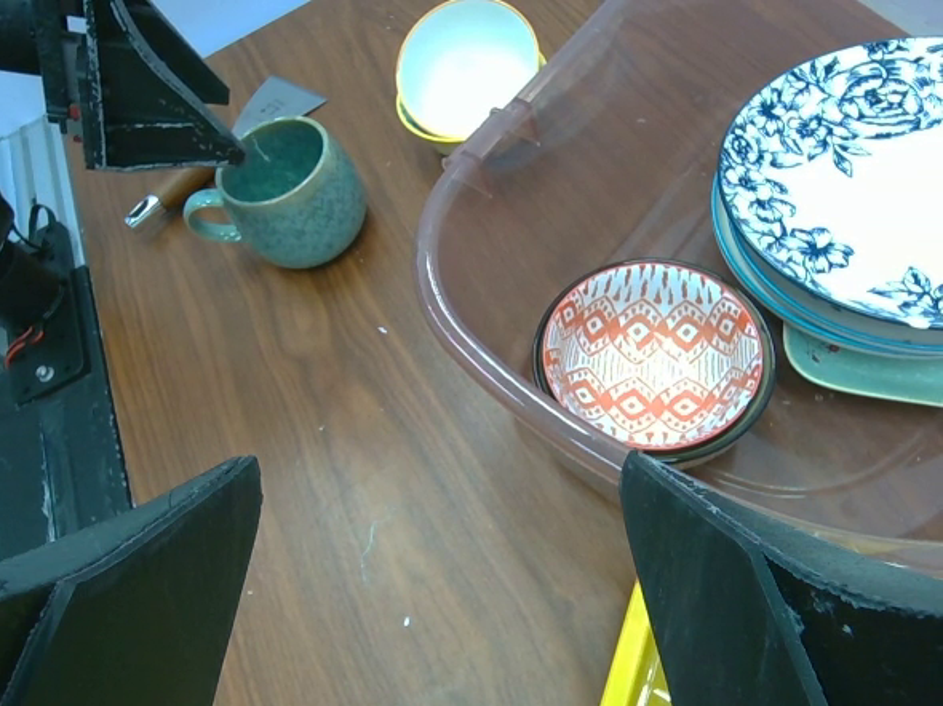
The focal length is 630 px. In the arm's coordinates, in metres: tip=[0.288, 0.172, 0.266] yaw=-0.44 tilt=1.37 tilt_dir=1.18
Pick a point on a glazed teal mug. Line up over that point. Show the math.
Glazed teal mug: at (294, 203)
Going straight down, the gripper lands at: (540, 619)
Offset right in the image ≈ -0.149 m
Offset up in the image ≈ 0.278 m
Image right, in the arm's axes = (cos(yaw), sin(yaw)) = (cos(-0.44), sin(-0.44)) = (0.905, -0.426)
Image up, in the arm's axes = (-sin(yaw), cos(yaw)) = (0.426, 0.905)
Move = offset right × image right + offset up × image up = -0.149 × (0.905, -0.426) + 0.278 × (0.426, 0.905) = (-0.016, 0.315) m
Goal = tip + move = (0.288, 0.172) + (-0.016, 0.315) = (0.272, 0.487) m
Distance to move = √((-0.016)² + 0.315²) = 0.315 m
Lined up to begin with (within 0.02 m)? 0.315 ≥ 0.02, so no
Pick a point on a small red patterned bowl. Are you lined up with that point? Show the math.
Small red patterned bowl: at (652, 352)
Going straight down, the gripper lands at: (540, 619)
Offset right in the image ≈ 0.084 m
Offset up in the image ≈ 0.152 m
Image right, in the arm's axes = (cos(yaw), sin(yaw)) = (cos(-0.44), sin(-0.44)) = (0.905, -0.426)
Image up, in the arm's axes = (-sin(yaw), cos(yaw)) = (0.426, 0.905)
Move = offset right × image right + offset up × image up = 0.084 × (0.905, -0.426) + 0.152 × (0.426, 0.905) = (0.141, 0.102) m
Goal = tip + move = (0.288, 0.172) + (0.141, 0.102) = (0.429, 0.274) m
Distance to move = √(0.141² + 0.102²) = 0.174 m
Lined up (within 0.02 m)? 0.174 ≥ 0.02, so no
